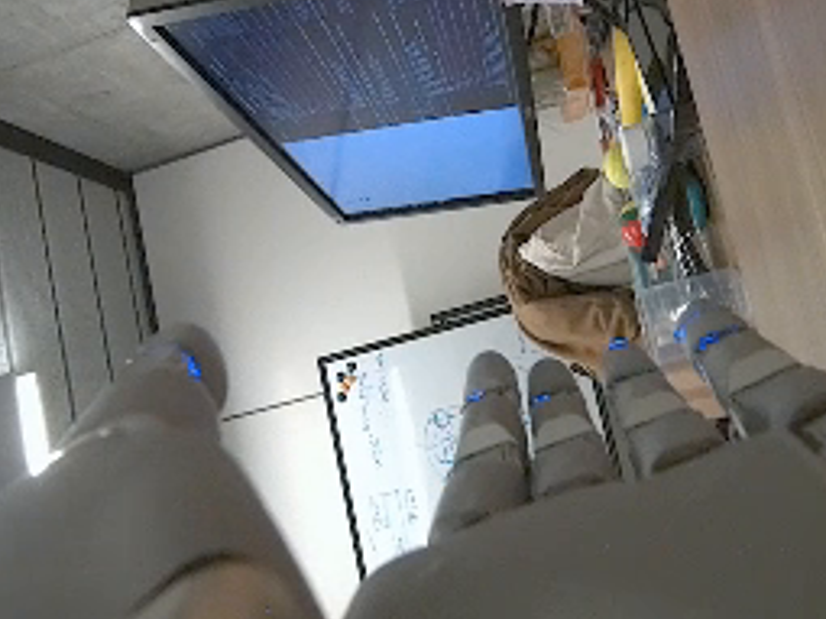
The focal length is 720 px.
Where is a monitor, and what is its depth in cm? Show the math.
Pixel: (351, 50)
Opposite edges: (217, 101), (525, 58)
Span in the image = sqrt((525 - 217)**2 + (101 - 58)**2) = 311 px
Actual span ~ 35.9 cm
Distance = focal length * actual span / span in the image = 720 * 35.9 / 311 = 83.1 cm
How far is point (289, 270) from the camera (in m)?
2.437
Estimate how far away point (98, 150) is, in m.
2.303
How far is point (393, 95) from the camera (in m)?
0.862
